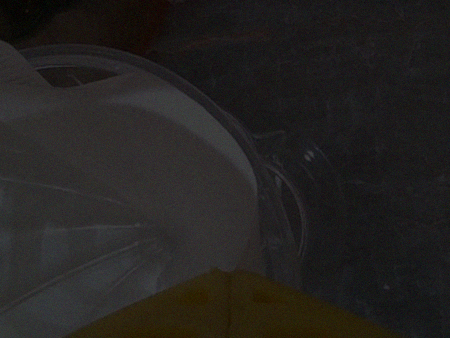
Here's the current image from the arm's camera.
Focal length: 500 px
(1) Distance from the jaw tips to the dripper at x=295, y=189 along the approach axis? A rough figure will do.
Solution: about 16 cm
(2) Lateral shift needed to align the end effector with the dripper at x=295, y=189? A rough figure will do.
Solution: 3 cm right
